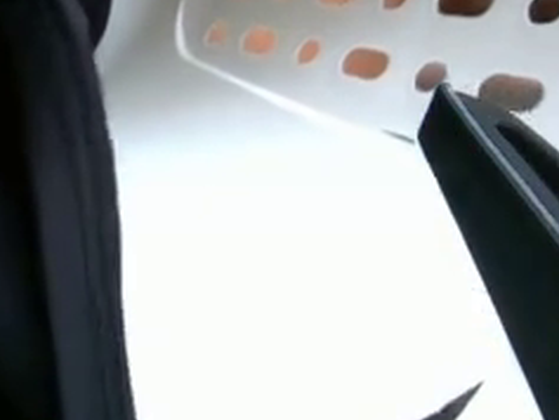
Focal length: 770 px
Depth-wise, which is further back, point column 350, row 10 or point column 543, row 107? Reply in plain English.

Point column 350, row 10 is the more distant one.

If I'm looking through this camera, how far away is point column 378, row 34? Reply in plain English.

The depth is 14.5 in.

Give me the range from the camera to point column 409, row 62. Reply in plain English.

The camera is 14.0 in from point column 409, row 62.

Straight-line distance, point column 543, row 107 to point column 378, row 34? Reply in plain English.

My estimate is 3.4 in.

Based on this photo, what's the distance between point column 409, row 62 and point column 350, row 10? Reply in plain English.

Close to 1.8 in.

